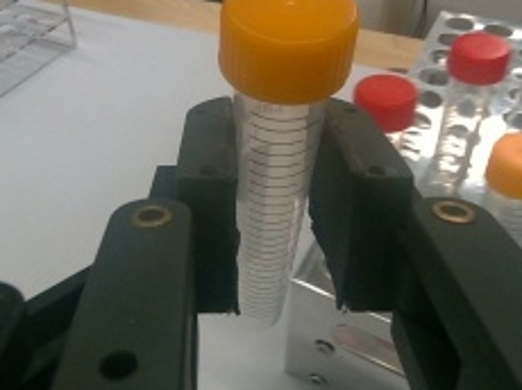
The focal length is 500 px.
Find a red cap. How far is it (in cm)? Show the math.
Pixel: (480, 48)
Opposite edges: (478, 32), (478, 85)
Size in pixels = 85 - 32 = 53 px
True size ≈ 2.0 cm
Distance = focal length · true size / size in pixels = 500 · 2.0 / 53 = 18.9 cm
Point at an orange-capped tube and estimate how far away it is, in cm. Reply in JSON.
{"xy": [289, 14], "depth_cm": 6.5}
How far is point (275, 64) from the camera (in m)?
0.06
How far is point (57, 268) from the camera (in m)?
0.27
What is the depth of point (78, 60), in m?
0.44
